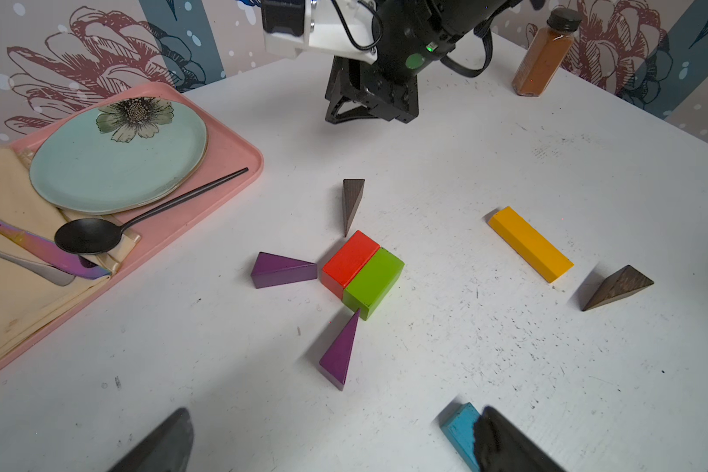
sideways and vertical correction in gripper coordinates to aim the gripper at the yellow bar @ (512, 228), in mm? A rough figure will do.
right by 207 mm / down by 39 mm
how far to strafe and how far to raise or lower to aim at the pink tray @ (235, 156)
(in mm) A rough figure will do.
left by 131 mm / up by 21 mm
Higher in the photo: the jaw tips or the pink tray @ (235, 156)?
the pink tray @ (235, 156)
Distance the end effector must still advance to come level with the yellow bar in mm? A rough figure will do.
250 mm
